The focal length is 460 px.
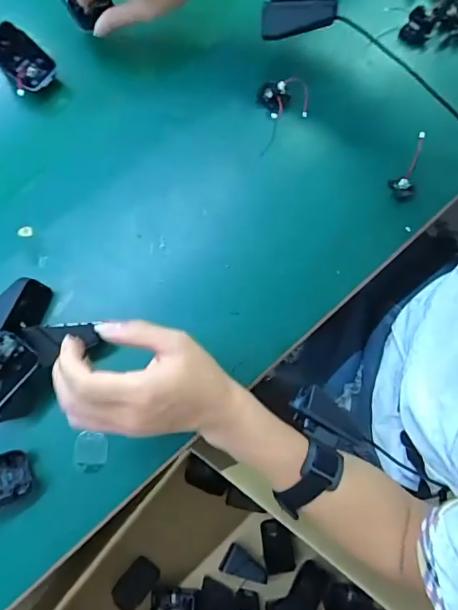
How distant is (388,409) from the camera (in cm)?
53.0

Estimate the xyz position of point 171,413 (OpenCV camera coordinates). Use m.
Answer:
(-0.041, 0.078, 0.332)

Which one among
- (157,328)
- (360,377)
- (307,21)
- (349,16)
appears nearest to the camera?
(157,328)

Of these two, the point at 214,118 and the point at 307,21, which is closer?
the point at 307,21

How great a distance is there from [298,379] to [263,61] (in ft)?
1.201

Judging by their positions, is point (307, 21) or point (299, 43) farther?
point (299, 43)

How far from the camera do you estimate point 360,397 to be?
561 millimetres

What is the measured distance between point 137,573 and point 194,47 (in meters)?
0.702

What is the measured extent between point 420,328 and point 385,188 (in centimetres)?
15.1

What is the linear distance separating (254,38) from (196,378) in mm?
371

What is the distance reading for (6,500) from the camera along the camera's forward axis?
397mm

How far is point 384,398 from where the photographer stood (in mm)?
531

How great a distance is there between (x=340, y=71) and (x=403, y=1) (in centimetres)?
9.0

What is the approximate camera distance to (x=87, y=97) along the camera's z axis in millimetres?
506

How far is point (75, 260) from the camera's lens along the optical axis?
17.87 inches

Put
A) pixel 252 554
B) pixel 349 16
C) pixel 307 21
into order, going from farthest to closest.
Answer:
pixel 252 554 → pixel 349 16 → pixel 307 21

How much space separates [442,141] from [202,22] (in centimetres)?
27.7

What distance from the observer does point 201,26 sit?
0.486 meters

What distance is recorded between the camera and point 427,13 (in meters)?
0.506

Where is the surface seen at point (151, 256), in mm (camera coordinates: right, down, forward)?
(-79, -50, 472)

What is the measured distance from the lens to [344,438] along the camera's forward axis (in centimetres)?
41.8

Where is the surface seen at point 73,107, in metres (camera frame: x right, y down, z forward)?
(-0.168, -0.213, 0.500)
